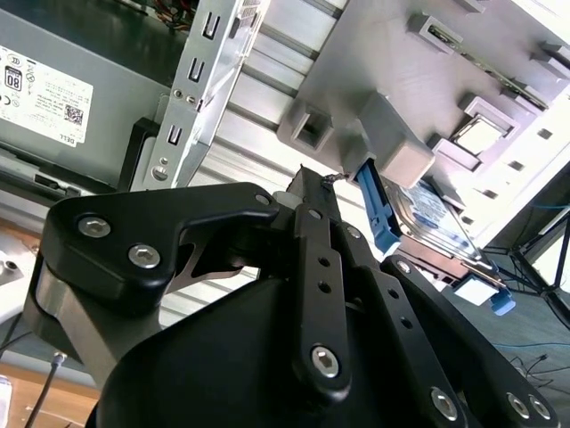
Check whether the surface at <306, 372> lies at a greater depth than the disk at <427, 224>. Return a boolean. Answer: false
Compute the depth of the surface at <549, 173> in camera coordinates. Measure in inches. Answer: Around 15.0 inches.
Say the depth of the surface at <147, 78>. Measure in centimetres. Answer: Close to 19.2 centimetres.
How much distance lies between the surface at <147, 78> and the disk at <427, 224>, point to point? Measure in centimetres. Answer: Approximately 22.1 centimetres.
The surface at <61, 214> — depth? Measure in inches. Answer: I'd estimate 2.9 inches.
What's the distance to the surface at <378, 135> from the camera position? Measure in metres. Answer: Roughly 0.268 metres.
